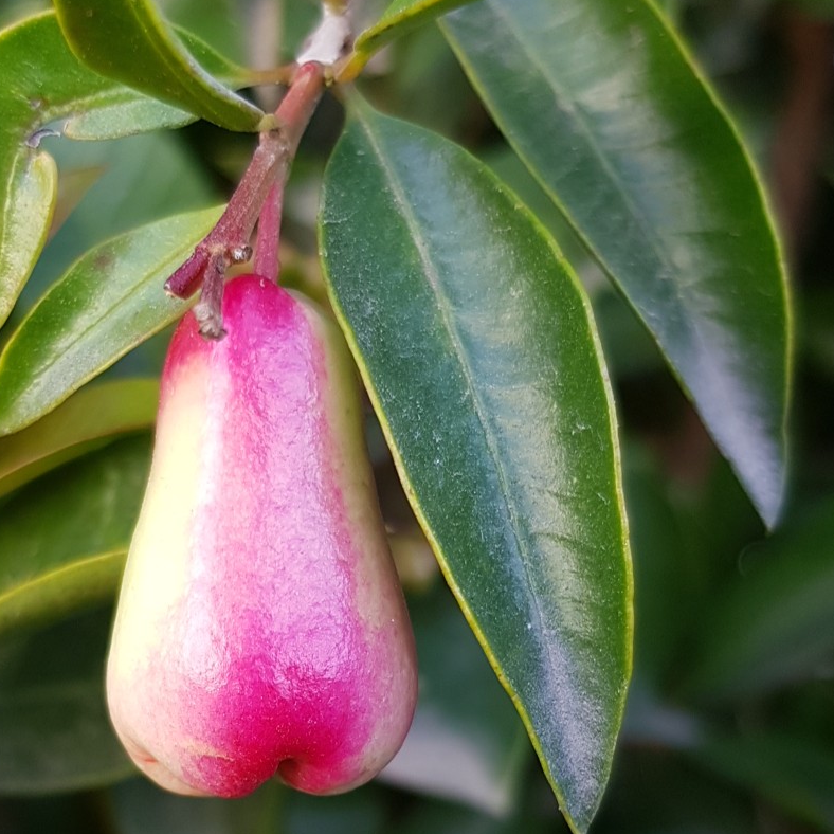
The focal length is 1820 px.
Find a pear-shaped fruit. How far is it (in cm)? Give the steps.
Location: (263, 567)
Opposite edges: (258, 782), (263, 278)
Size in pixels = sqrt((263 - 258)**2 + (782 - 278)**2) = 504 px
Real size ~ 2.6 cm
Distance from the camera = focal length * real size / size in pixels = 1820 * 2.6 / 504 = 9.4 cm
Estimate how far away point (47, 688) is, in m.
0.133
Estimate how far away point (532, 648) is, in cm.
9.1
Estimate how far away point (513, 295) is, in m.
0.098
